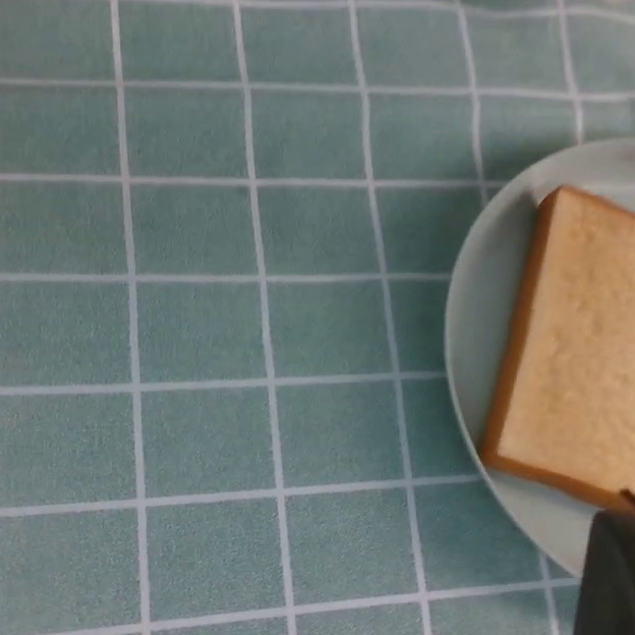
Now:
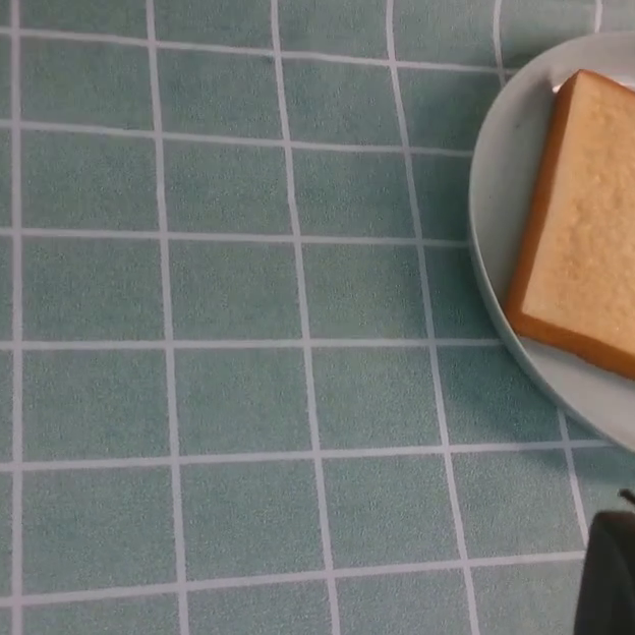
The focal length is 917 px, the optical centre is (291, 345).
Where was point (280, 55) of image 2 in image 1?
[255, 184]
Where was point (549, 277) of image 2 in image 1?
[526, 414]
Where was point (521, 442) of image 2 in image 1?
[501, 584]
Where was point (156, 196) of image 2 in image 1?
[127, 343]
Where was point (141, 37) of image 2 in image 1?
[115, 174]
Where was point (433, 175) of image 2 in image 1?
[410, 302]
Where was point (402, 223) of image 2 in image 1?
[378, 356]
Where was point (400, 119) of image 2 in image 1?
[378, 243]
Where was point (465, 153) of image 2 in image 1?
[443, 276]
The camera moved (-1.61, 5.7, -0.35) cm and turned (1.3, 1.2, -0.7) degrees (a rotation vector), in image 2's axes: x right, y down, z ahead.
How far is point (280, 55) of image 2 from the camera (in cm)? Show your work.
Same point in image 1: (255, 184)
Lens distortion: small
Corrected for the turn = (255, 184) rotated by (-1.3, -1.2, 0.7) degrees = (238, 205)
Disparity in y = 205 - 55 = 150 px
Pixels from centre = 205 - 345 = -140 px
Depth = (focal length · move down - pixels from centre · move ahead) / disparity = (917 · 5.7 - (-140) · (-0.35)) / 150 = (5226.9 - 49) / 150 = 5177.9 / 150 = 34.5 cm
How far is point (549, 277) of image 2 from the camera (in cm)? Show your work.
Same point in image 1: (526, 414)
Lens distortion: small
Corrected for the turn = (526, 414) rotated by (-1.3, -1.2, 0.7) degrees = (505, 437)
Disparity in y = 437 - 277 = 160 px
Pixels from centre = 437 - 345 = 92 px
Depth = (focal length · move down - pixels from centre · move ahead) / disparity = (917 · 5.7 - 92 · (-0.35)) / 160 = (5226.9 - (-32.2)) / 160 = 5259.1 / 160 = 32.9 cm
